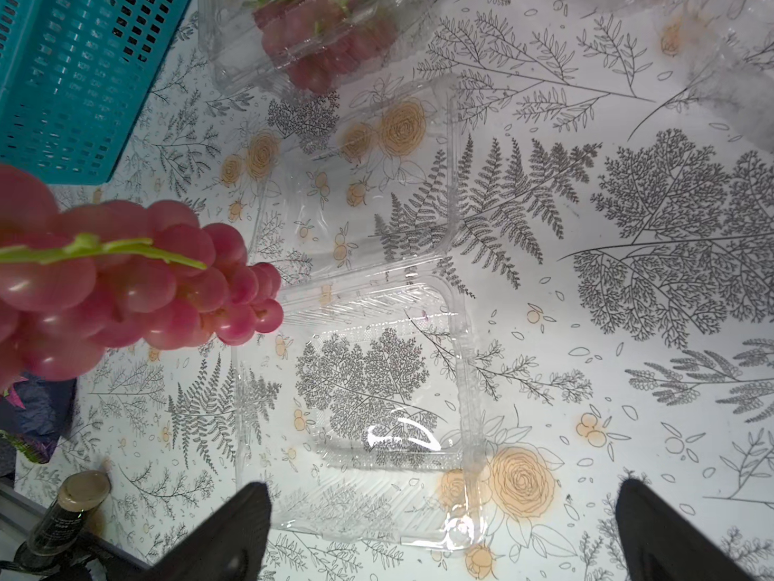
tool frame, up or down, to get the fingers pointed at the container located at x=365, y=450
Down
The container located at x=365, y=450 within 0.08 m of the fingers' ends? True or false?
False
